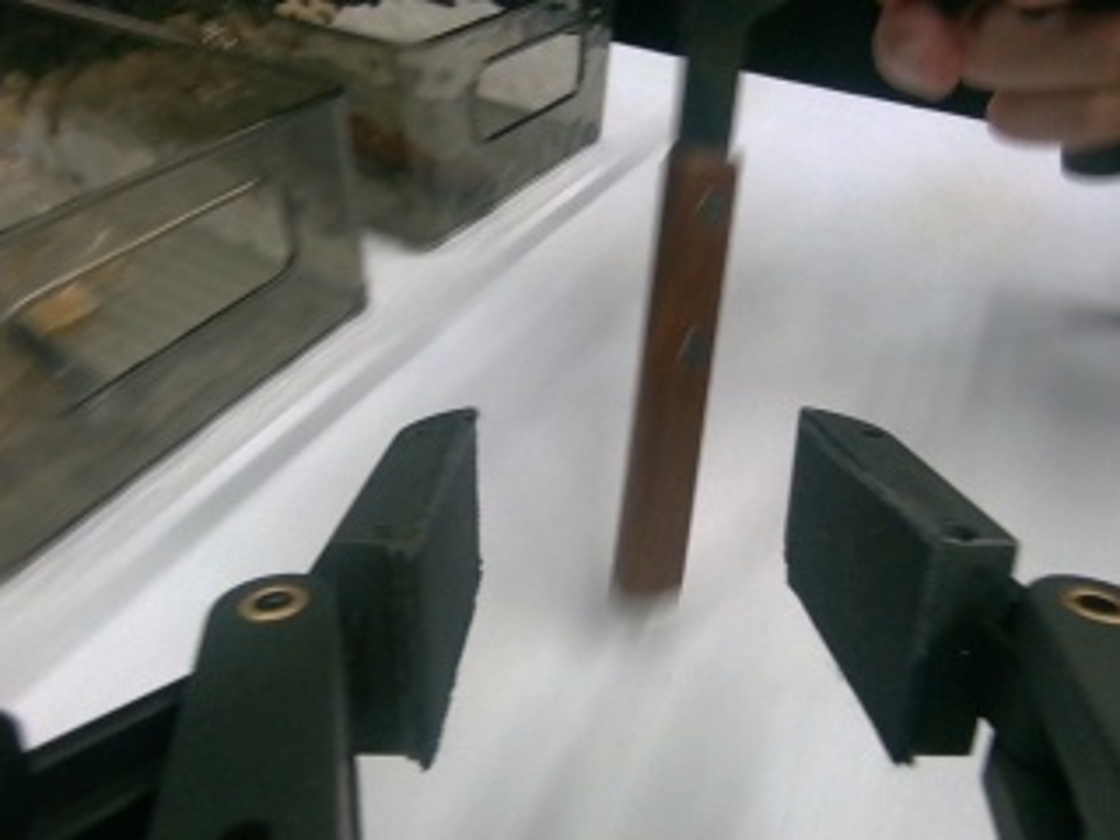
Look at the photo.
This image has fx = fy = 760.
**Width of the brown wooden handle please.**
I'd say 0.013 meters.

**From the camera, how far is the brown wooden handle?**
Close to 0.137 meters.

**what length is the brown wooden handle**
I make the brown wooden handle about 0.094 meters.

